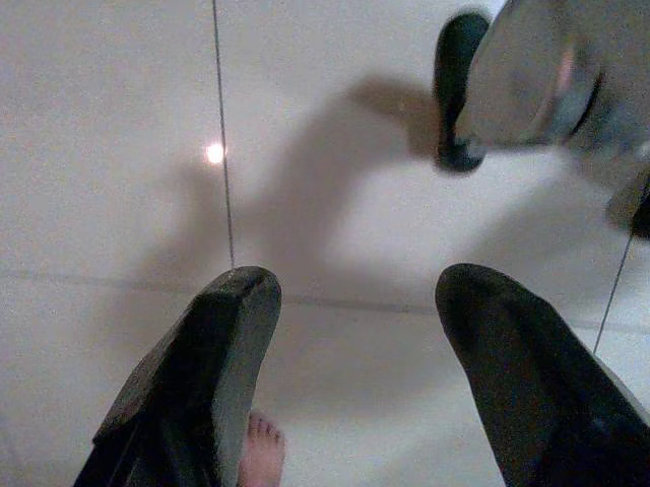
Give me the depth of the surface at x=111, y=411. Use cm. Roughly 6.3 centimeters from the viewpoint.
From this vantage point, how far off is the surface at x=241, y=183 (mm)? Its depth is about 600 millimeters.
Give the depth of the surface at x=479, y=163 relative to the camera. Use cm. It's roughly 54.1 centimeters from the lens.
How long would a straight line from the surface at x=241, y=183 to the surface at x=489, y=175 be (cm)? Looks like 35.0 centimeters.
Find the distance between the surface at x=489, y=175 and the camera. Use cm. I'd say 57.3 centimeters.
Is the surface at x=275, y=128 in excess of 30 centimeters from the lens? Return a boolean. true
